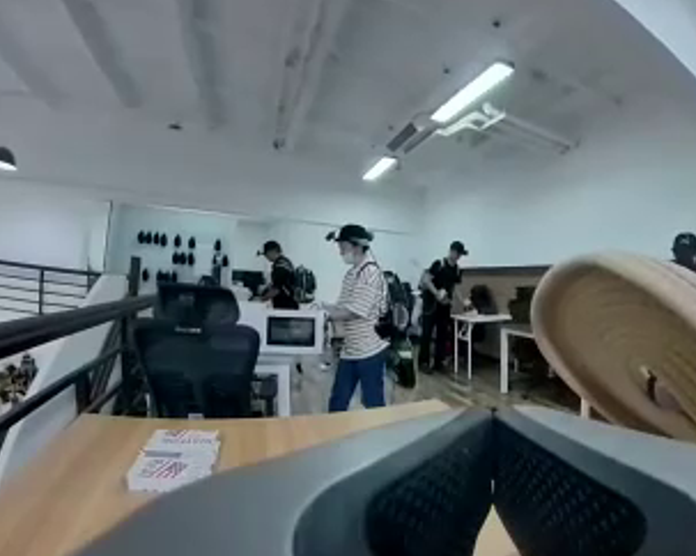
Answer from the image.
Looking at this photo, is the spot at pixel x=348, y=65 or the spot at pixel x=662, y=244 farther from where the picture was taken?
The spot at pixel x=348, y=65

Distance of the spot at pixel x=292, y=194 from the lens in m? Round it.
6.8 meters

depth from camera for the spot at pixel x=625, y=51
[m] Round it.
0.9 meters

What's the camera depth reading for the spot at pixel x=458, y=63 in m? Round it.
3.2 meters

